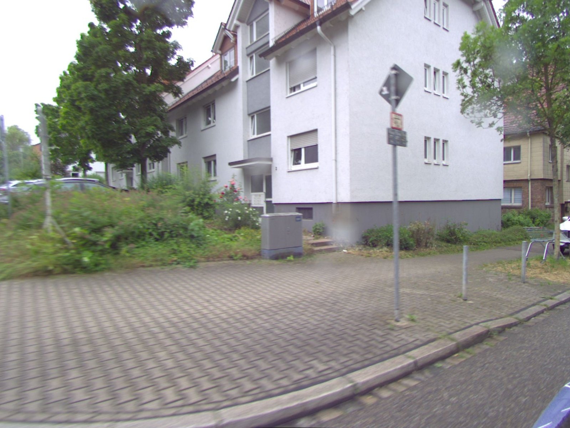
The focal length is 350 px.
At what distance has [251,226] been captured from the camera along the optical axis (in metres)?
11.2

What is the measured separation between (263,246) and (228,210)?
8.36ft

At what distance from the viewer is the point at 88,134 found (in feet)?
54.7

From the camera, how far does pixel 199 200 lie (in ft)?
33.6

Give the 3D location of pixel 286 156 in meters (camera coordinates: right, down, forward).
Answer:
(0.07, -2.10, 13.45)

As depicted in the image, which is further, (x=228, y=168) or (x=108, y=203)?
(x=228, y=168)

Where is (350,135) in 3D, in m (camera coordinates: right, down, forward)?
(2.02, -2.33, 10.87)

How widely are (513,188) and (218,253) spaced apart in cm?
2283

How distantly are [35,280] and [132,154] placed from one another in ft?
38.4

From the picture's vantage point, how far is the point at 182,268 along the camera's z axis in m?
7.17

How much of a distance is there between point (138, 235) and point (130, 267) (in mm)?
2166

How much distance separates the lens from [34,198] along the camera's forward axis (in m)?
9.43

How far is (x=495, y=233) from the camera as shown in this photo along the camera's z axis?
1529 centimetres

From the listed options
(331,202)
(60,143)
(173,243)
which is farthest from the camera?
(60,143)

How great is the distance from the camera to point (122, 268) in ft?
22.6

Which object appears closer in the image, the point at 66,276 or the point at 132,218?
the point at 66,276

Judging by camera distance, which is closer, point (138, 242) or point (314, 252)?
point (138, 242)

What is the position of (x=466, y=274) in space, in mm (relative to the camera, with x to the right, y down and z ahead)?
(4119, 1305, 7936)

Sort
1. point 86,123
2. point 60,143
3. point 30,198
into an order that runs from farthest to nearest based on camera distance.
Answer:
point 60,143 → point 86,123 → point 30,198

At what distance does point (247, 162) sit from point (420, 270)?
8.51 m

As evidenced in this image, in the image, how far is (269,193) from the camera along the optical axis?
15.1 metres

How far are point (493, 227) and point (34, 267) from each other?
18112 mm

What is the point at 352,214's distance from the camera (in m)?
11.1
